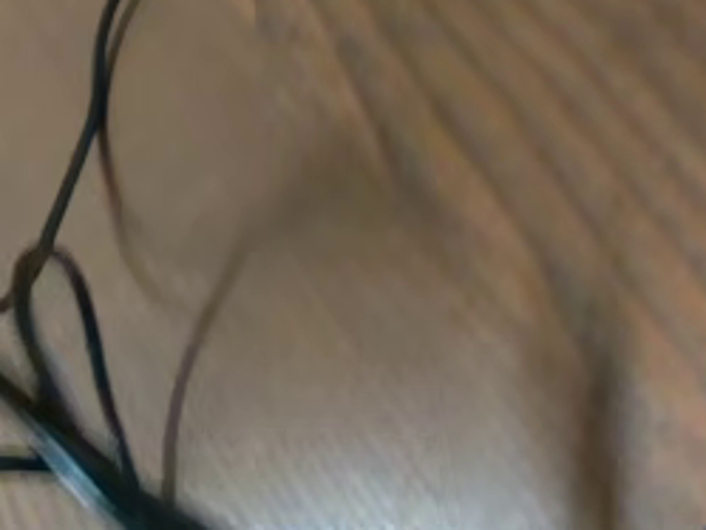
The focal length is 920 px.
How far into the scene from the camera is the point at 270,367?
27.3 cm

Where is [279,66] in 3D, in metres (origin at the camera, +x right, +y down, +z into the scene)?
(-0.025, -0.064, 0.299)

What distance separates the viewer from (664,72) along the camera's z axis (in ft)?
0.825

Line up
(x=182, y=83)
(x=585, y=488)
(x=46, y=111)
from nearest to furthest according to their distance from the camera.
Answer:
(x=585, y=488) < (x=182, y=83) < (x=46, y=111)

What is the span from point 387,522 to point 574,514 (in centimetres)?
4.9

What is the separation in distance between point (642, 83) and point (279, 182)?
0.107 m

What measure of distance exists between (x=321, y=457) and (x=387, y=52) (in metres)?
0.123

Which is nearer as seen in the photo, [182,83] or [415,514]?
[415,514]

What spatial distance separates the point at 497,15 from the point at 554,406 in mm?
114

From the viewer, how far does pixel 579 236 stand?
24.8 centimetres

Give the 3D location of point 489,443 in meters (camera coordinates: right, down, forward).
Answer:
(0.035, 0.047, 0.243)

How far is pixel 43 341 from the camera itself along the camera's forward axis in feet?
1.011

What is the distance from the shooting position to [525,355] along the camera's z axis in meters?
0.246

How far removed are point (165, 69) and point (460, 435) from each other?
0.534 feet

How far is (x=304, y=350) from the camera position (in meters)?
0.270

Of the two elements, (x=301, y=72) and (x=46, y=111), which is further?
(x=46, y=111)

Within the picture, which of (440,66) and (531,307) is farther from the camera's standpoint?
(440,66)

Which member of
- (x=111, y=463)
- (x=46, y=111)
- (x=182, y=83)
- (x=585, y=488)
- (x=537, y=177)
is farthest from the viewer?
(x=46, y=111)

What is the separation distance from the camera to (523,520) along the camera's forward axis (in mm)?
235

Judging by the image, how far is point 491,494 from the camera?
23.9 centimetres

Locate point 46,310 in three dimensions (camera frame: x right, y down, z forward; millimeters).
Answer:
(-107, 16, 311)

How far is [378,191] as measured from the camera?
0.900 feet
